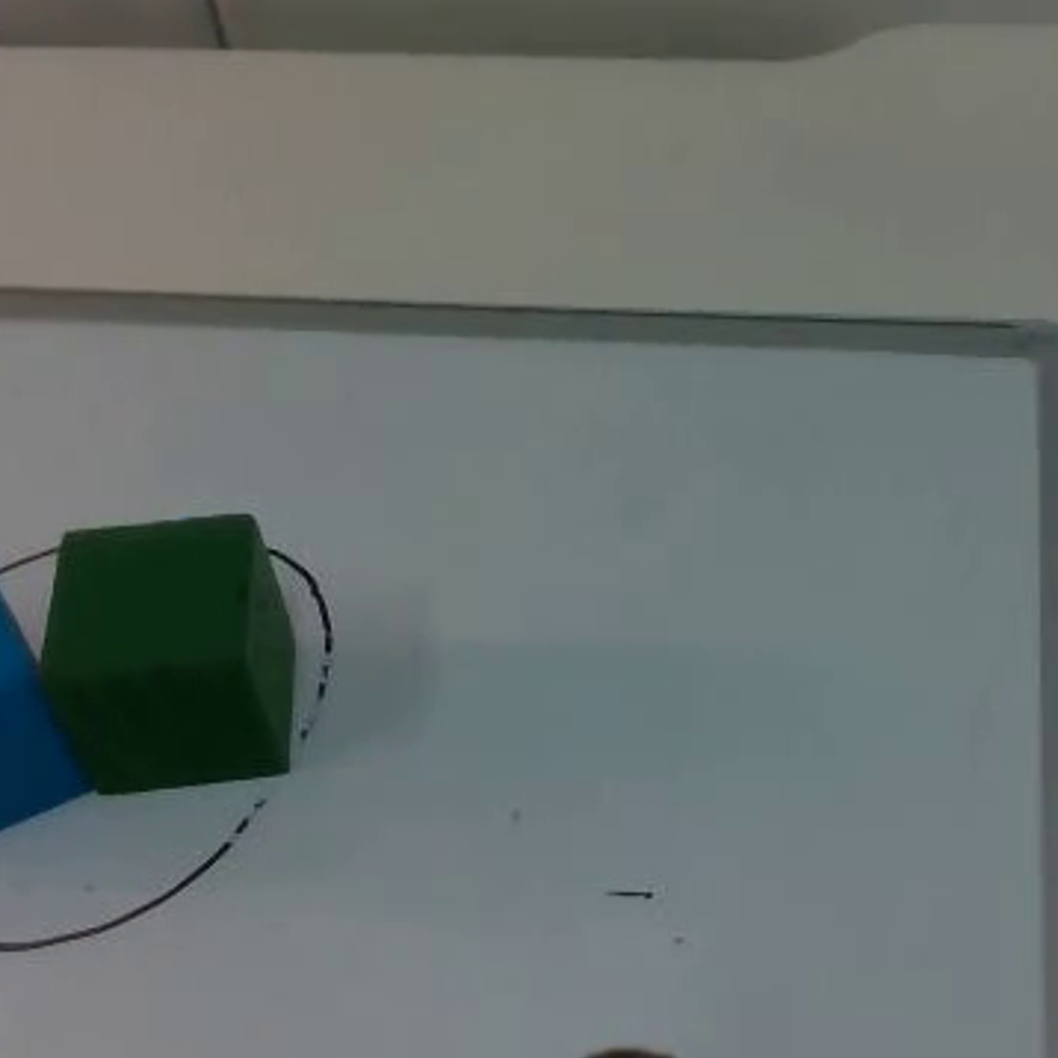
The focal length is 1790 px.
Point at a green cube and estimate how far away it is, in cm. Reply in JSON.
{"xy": [166, 654], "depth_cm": 43.6}
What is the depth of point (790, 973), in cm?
42.9
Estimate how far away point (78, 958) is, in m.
0.44
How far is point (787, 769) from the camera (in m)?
0.47
